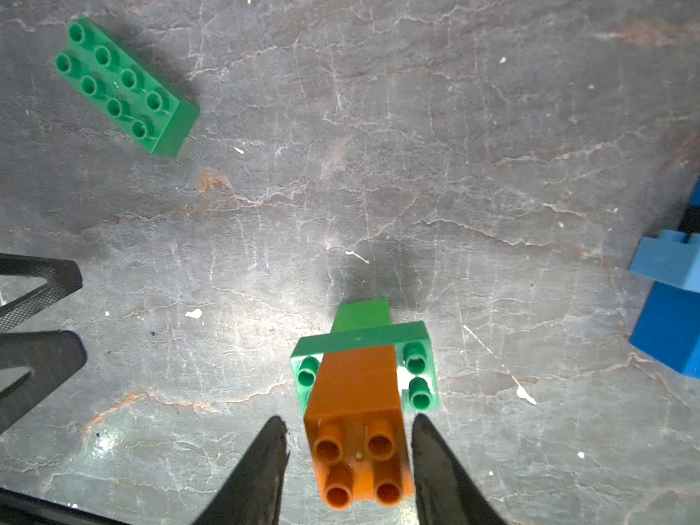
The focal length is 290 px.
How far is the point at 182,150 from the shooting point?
176 mm

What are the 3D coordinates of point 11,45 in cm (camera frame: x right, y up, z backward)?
(-20.2, 12.0, -17.3)

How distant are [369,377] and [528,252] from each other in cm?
12.3

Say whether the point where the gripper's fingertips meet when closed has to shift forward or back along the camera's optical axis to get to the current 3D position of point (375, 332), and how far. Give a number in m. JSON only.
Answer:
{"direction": "forward", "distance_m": 0.045}

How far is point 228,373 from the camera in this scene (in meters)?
0.204

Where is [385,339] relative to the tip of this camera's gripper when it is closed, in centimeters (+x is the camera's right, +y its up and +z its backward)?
(1.6, 1.8, -3.7)

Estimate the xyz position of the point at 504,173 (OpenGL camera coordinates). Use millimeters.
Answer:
(85, 46, -163)

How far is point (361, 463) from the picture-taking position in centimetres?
9.4

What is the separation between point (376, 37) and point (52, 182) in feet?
0.713

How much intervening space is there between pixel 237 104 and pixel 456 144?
12.6cm

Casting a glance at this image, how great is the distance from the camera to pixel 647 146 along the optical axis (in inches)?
6.06

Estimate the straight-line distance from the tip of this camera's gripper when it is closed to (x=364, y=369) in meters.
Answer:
0.022

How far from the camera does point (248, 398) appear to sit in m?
0.207

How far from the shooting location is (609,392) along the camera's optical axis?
183 mm

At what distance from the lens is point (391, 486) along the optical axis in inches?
3.75

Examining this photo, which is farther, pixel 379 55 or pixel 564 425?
pixel 564 425

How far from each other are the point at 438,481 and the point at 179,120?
19.0 cm

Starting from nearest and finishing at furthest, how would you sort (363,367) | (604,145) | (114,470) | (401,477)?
(401,477), (363,367), (604,145), (114,470)

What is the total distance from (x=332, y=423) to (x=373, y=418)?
13 millimetres

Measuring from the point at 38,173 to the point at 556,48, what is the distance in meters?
0.311

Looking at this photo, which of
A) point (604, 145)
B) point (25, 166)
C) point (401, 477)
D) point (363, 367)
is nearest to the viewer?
point (401, 477)

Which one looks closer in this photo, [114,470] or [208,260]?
[208,260]

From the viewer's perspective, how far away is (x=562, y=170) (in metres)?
0.160

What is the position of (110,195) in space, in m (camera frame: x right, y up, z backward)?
(-0.152, 0.040, -0.186)

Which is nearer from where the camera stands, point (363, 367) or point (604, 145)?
point (363, 367)

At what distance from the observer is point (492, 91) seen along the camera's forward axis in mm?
155

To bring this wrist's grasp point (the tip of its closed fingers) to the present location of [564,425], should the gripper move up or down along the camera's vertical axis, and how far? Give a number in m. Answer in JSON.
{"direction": "down", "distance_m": 0.048}
